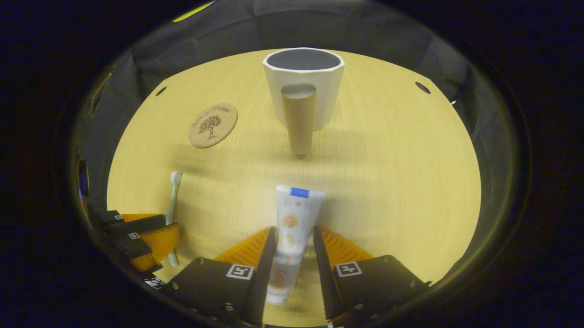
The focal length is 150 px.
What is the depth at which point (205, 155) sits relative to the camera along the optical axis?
0.178 meters

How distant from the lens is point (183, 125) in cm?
20.0

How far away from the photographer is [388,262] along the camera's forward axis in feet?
0.186

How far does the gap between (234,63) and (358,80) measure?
0.309m

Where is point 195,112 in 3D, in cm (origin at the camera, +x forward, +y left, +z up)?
(20.7, 18.1, 11.6)

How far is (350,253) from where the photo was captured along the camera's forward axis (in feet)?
0.278

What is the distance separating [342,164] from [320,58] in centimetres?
14.4

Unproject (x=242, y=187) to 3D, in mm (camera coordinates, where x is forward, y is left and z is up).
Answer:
(162, 59, -25)

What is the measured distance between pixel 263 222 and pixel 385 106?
0.882 ft

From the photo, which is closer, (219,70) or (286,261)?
(286,261)

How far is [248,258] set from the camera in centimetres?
8.2

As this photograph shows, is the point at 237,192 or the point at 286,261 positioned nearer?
the point at 286,261

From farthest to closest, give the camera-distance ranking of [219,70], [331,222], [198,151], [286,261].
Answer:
[219,70], [198,151], [331,222], [286,261]

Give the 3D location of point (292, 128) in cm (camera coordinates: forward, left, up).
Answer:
(10.7, 0.0, 3.4)

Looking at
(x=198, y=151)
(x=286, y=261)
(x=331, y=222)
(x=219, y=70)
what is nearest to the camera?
(x=286, y=261)

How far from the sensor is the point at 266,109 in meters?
0.197

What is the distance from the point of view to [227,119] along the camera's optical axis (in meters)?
0.192

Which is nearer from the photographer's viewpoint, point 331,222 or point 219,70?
point 331,222

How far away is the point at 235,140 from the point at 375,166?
0.606 feet

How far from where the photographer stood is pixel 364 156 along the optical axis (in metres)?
0.164

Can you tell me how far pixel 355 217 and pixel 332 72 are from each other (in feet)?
0.534

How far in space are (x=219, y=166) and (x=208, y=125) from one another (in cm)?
8.3

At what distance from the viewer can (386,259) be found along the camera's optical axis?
6.0 centimetres
